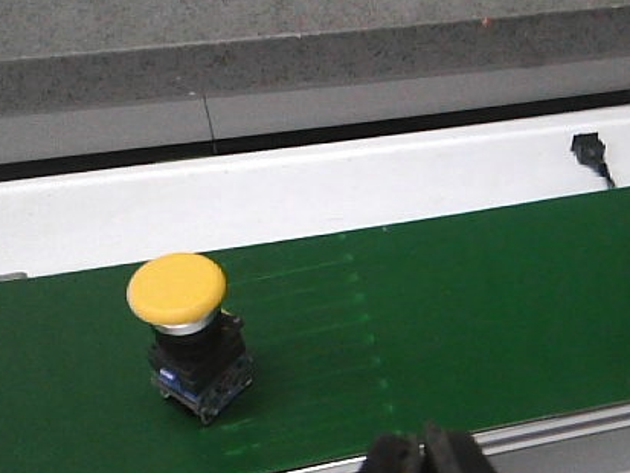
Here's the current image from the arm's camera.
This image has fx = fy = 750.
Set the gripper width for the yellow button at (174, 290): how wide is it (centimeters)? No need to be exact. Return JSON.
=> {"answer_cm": 4}
